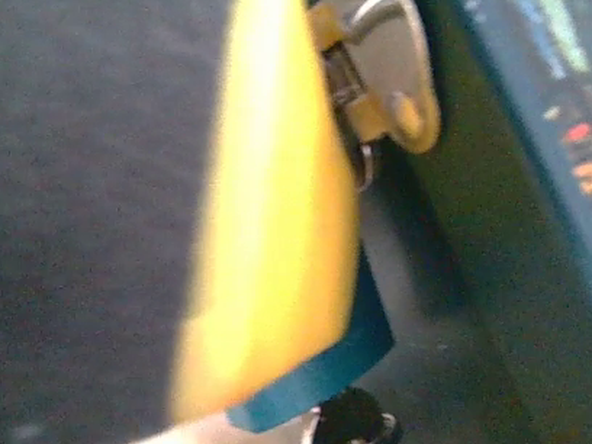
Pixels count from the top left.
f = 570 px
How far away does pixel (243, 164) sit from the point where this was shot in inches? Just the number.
1.3

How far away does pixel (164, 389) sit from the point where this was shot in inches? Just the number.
1.2

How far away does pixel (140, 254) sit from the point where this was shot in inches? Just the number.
1.1

